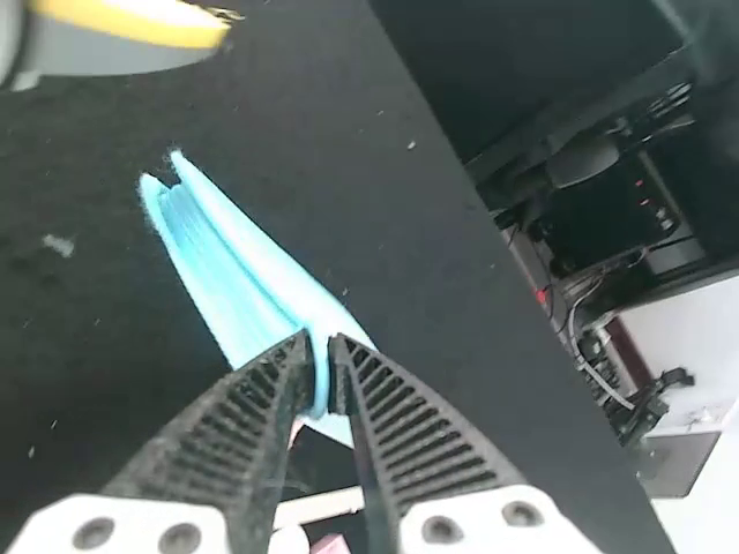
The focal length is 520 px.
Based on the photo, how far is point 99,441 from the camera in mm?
275

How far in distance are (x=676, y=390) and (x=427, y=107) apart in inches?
62.57

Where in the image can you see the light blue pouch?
(230, 270)

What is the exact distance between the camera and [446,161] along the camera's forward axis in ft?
1.627

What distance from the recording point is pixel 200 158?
361 millimetres

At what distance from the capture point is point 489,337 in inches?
17.58

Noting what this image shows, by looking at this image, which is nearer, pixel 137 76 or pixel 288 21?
pixel 137 76

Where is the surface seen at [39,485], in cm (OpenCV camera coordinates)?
(-15.6, 10.5, 25.5)

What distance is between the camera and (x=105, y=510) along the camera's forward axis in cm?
7.4

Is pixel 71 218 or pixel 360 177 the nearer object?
pixel 71 218

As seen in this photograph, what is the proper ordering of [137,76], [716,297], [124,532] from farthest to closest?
[716,297] > [137,76] > [124,532]

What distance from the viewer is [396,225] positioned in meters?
0.436

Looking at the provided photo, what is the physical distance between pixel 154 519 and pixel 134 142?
1.034 ft

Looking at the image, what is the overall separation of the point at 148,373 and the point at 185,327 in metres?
0.034

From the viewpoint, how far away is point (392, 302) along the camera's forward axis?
406 mm

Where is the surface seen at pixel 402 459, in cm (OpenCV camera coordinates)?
(0.7, 3.3, 9.3)

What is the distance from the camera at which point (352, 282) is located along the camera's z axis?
1.291 ft

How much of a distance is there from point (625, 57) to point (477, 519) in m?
0.584
